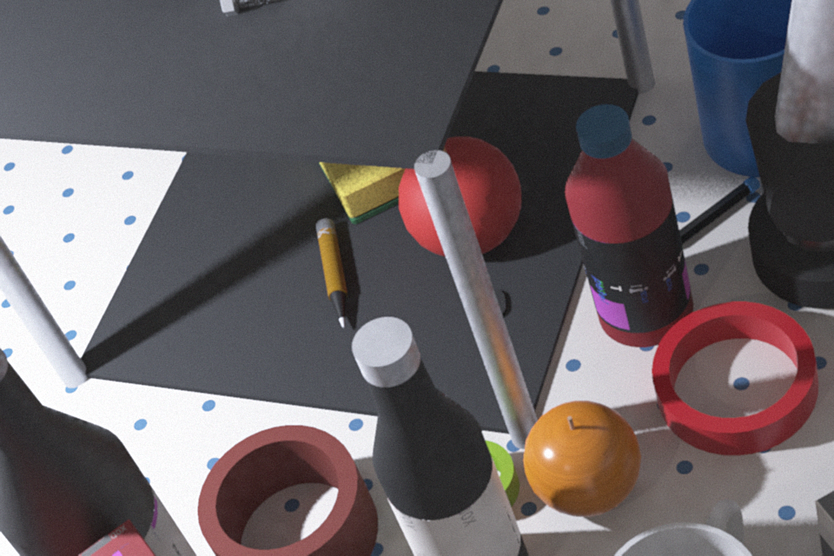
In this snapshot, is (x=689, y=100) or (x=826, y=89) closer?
(x=826, y=89)

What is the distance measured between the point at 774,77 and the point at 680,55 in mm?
217

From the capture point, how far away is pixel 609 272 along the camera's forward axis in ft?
3.410

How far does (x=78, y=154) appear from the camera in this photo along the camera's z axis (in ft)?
4.395

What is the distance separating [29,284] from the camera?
3.666 feet

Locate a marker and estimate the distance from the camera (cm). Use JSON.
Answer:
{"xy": [333, 267], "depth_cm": 117.4}

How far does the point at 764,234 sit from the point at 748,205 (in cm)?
6.8

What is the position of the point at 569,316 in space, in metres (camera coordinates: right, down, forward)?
(0.098, 0.025, 1.121)

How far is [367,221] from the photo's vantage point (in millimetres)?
1211

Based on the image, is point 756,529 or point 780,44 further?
point 780,44

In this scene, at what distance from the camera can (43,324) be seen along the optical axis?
3.732ft

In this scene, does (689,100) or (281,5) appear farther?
(689,100)

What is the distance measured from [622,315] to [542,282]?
8.3cm

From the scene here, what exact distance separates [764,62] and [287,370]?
0.364 metres

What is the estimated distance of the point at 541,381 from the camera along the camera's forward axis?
3.565 ft

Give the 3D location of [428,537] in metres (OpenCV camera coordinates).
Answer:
(0.006, 0.138, 0.923)

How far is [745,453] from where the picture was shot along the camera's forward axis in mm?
1022

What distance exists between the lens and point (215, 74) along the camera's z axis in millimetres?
972
